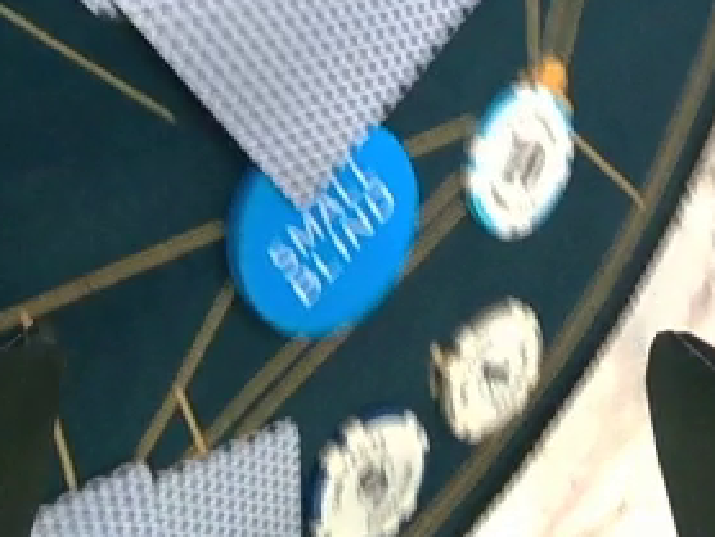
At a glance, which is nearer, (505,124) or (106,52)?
(106,52)

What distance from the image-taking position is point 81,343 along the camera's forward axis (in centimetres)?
19.9

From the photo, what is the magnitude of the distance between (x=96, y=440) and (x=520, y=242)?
0.13m

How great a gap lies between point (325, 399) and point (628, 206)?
0.400 ft

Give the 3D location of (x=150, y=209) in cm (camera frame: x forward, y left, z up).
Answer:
(19.9, 4.0, 1.2)

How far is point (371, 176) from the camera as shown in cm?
22.8

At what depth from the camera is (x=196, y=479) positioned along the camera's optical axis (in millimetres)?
228

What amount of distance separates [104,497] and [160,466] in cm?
1.4

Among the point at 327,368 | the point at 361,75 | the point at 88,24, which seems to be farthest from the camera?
the point at 327,368

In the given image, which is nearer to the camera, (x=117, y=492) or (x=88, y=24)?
(x=88, y=24)

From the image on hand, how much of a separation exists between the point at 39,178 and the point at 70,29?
0.089 feet

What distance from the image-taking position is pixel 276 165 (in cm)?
21.2

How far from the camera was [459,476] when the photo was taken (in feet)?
0.97

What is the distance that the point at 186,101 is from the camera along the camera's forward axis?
0.646 feet

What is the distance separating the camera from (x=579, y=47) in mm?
270

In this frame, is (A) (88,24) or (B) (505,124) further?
(B) (505,124)

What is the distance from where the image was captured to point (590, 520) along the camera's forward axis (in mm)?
366

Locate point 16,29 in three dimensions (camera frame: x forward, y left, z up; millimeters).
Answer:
(171, 58, 41)

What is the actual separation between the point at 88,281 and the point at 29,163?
27 millimetres

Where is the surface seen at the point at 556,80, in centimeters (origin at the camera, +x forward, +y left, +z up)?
(26.9, -5.4, 5.1)

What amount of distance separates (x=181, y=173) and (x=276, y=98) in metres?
0.03

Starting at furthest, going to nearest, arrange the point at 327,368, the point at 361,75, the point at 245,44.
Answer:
the point at 327,368, the point at 361,75, the point at 245,44

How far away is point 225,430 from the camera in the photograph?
0.758 ft
